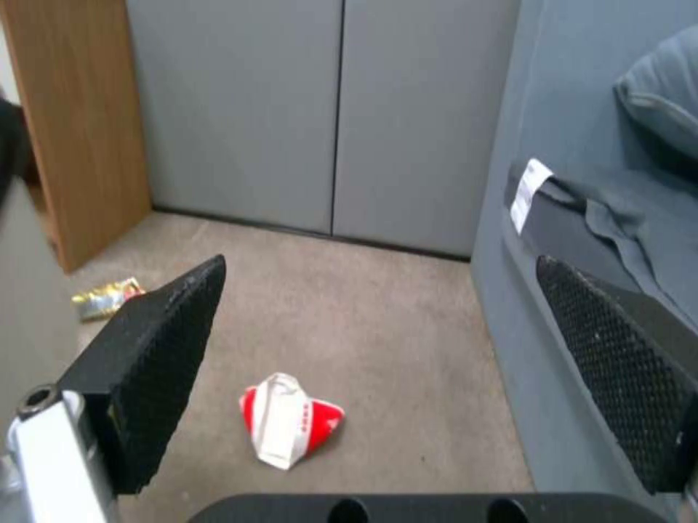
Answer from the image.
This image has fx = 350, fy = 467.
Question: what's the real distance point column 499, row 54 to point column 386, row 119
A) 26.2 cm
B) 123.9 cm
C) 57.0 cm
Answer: A)

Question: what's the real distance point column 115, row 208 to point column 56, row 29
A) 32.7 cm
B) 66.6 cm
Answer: A)

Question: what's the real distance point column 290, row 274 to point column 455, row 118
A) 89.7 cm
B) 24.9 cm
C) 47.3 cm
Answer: C)

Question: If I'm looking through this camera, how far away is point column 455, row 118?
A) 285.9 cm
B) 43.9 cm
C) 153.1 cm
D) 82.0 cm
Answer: D)

